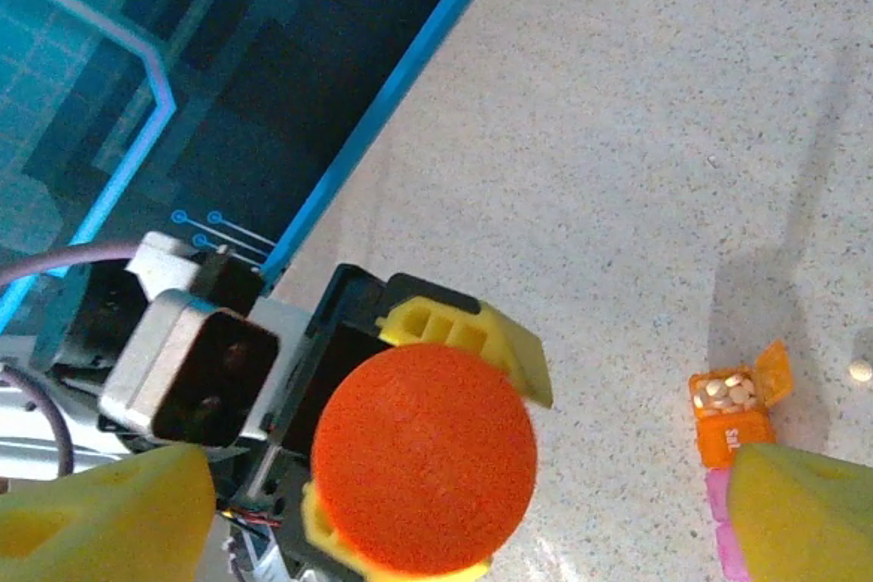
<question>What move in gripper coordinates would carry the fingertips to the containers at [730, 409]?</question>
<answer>Right by 15.9 centimetres / down by 16.2 centimetres / forward by 20.4 centimetres.</answer>
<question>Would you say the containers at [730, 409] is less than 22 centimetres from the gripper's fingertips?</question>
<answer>No.</answer>
